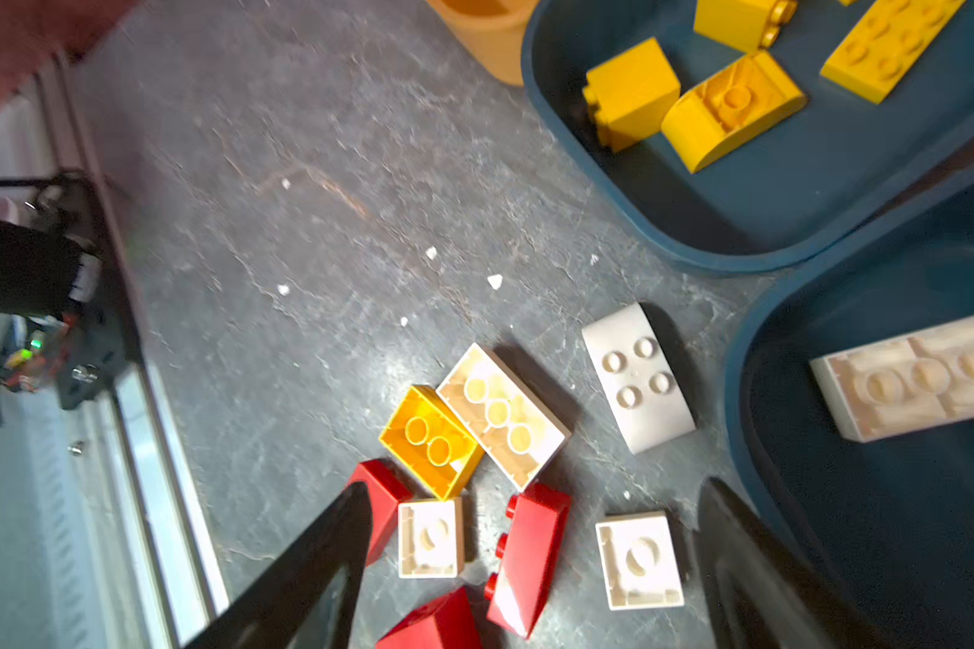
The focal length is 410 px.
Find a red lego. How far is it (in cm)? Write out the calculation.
Pixel: (528, 548)
Edge pixels: (496, 551), (554, 567)
Size in pixels = sqrt((554 - 496)^2 + (567 - 551)^2) = 60 px
Physical size: about 2.6 cm
Distance from the camera = focal length * physical size / size in pixels = 410 * 2.6 / 60 = 17.8 cm
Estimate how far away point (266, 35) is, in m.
0.369
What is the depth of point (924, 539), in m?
0.164
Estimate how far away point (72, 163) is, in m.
0.405
